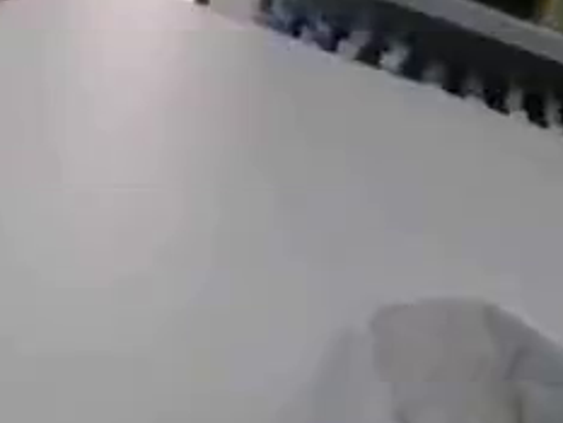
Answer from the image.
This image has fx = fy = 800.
- depth margin the surface at (x=6, y=131) over the surface at (x=122, y=407) (mm): 128
- the surface at (x=312, y=368) z distance from camera (mm): 257
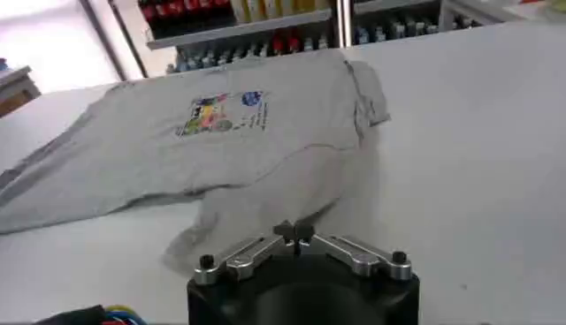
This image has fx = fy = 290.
- depth margin the surface at (x=233, y=41) over the surface at (x=360, y=105) (mm): 1146
- the shirt located at (x=221, y=150) z distance from camera (mm): 423
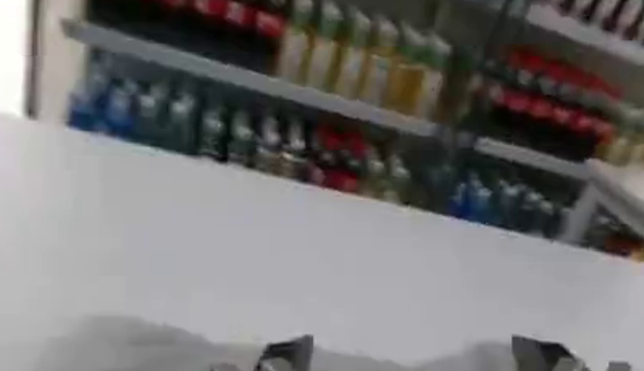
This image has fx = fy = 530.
- the surface at (x=305, y=310) z distance from camera (mm): 410
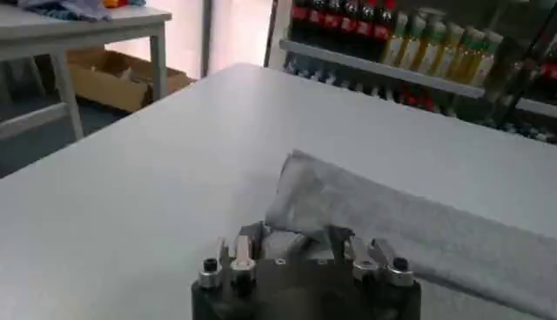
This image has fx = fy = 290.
- the grey fabric located at (x=382, y=217) z distance from camera (mm): 260
